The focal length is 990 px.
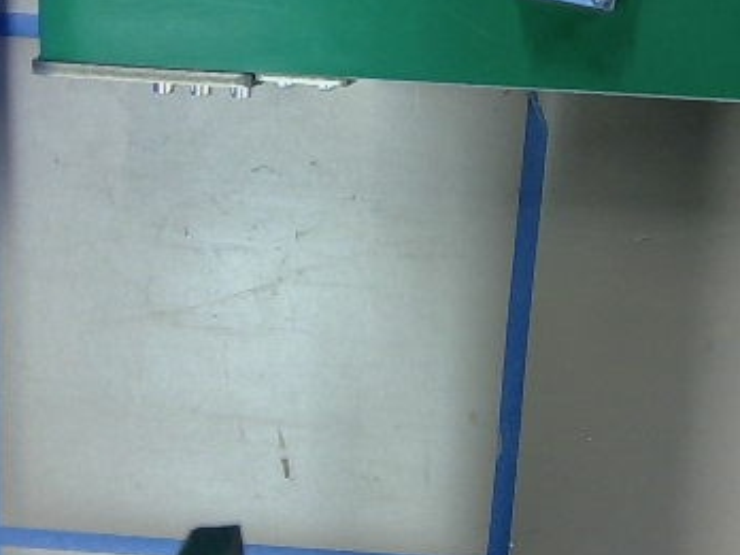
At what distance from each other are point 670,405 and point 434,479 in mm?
115

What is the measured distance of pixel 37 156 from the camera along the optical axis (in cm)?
44.7

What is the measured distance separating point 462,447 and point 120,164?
0.200 metres

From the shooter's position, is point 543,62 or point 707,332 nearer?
point 543,62

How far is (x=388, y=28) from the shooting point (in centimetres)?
34.7

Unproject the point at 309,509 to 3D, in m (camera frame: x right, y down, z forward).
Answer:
(-0.027, 0.108, 0.480)

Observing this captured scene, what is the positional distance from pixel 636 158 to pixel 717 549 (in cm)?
19.3

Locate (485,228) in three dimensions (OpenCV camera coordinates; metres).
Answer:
(0.051, -0.022, 0.436)

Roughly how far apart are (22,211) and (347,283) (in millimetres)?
147

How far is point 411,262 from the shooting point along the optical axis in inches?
17.46

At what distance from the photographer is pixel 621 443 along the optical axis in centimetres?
45.6

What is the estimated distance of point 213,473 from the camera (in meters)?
0.480

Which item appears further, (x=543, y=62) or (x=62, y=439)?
(x=62, y=439)

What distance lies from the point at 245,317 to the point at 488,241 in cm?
11.5

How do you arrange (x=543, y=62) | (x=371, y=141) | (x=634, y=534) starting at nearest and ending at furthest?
1. (x=543, y=62)
2. (x=371, y=141)
3. (x=634, y=534)

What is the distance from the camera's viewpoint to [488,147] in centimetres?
42.6

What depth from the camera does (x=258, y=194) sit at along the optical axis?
44.2cm

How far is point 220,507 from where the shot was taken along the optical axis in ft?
1.588

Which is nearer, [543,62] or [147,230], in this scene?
[543,62]

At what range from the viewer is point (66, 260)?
1.506 feet

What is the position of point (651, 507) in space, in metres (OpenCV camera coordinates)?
(0.132, 0.108, 0.463)

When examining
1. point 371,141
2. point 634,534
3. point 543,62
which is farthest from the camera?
point 634,534

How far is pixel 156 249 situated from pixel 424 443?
15.0cm
